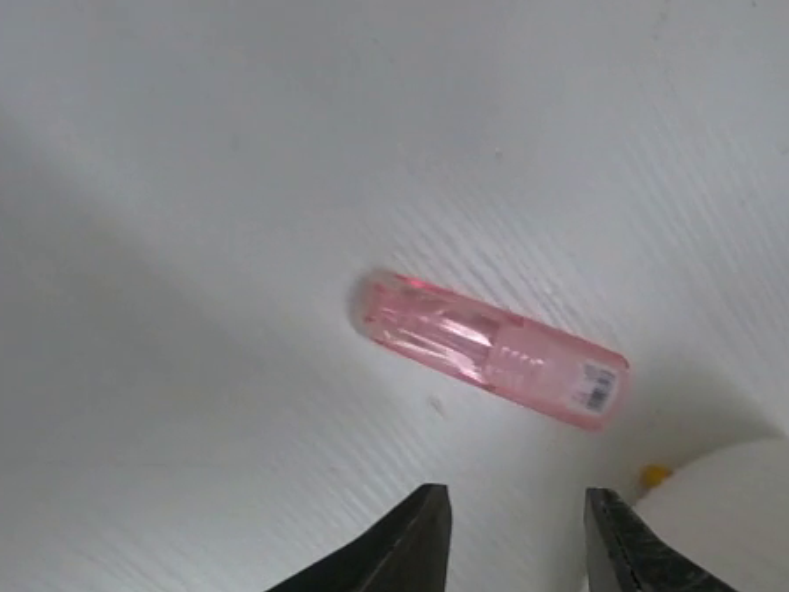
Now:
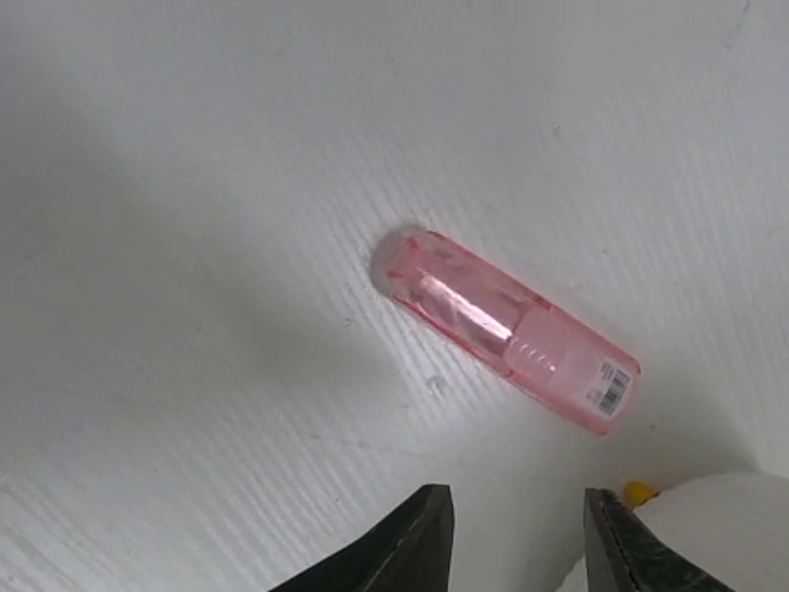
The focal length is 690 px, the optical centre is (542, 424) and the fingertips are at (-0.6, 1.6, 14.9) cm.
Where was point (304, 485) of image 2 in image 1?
[332, 514]
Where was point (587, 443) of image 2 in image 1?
[587, 440]
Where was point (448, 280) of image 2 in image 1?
[422, 315]
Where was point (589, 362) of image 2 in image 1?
[571, 367]
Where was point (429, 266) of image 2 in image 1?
[401, 306]
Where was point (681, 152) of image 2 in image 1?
[630, 147]
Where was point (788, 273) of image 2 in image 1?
[772, 238]
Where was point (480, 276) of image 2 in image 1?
[451, 306]
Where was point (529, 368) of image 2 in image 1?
[514, 381]
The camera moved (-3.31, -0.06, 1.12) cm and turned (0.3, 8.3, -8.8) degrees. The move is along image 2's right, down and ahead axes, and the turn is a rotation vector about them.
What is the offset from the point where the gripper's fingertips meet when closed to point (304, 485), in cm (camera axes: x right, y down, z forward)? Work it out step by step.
In image 1: (332, 514)
Lens distortion: small
Without the rotation = (332, 514) rotated by (-0.3, -8.3, 8.8) degrees = (205, 480)
Disparity in x = 205 − 304 = -99 px
Pixels from centre = 205 − 542 = -337 px
Depth = (focal length × move right − pixels from centre × move ahead) ÷ disparity = (690 × (-3.31) − (-337) × 1.12) ÷ (-99) = (-2283.9 − (-377.44)) ÷ (-99) = -1906.46 ÷ (-99) = 19.3 cm
Right of the camera = (x − centre x) × depth ÷ focal length = (304 − 542) × 19.3 ÷ 690 = -6.7 cm
Down from the camera = (y − centre y) × depth ÷ focal length = (485 − 424) × 19.3 ÷ 690 = 1.7 cm
From the fingertips = (right, down, depth) − fingertips = (-6.7, 1.7, 19.3) − (-0.6, 1.6, 14.9) = (-6.1, 0.1, 4.4) cm
Between the fingers? no
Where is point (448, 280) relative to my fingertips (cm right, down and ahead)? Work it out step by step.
In image 1: (422, 315)
Lens distortion: small
Without the rotation = (422, 315) rotated by (-0.3, -8.3, 8.8) degrees = (335, 289)
Disparity in x = 335 − 448 = -113 px
Pixels from centre = 335 − 542 = -207 px
Depth = (focal length × move right − pixels from centre × move ahead) ÷ disparity = (690 × (-3.31) − (-207) × 1.12) ÷ (-113) = (-2283.9 − (-231.84)) ÷ (-113) = -2052.06 ÷ (-113) = 18.2 cm
Right of the camera = (x − centre x) × depth ÷ focal length = (448 − 542) × 18.2 ÷ 690 = -2.5 cm
Down from the camera = (y − centre y) × depth ÷ focal length = (280 − 424) × 18.2 ÷ 690 = -3.8 cm
From the fingertips = (right, down, depth) − fingertips = (-2.5, -3.8, 18.2) − (-0.6, 1.6, 14.9) = (-1.9, -5.4, 3.3) cm
Between the fingers? no
